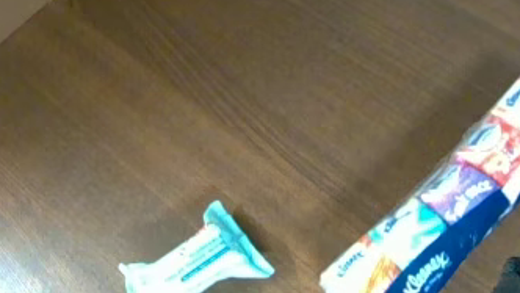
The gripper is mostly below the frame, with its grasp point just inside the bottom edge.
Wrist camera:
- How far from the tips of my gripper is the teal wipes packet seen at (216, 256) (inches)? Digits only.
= 14.0
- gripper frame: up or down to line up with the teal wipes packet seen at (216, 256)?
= down
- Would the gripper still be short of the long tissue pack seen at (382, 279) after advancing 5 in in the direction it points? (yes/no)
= Yes
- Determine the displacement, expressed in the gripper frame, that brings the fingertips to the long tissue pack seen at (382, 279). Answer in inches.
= 4.2 right / 8.9 down / 9.1 forward
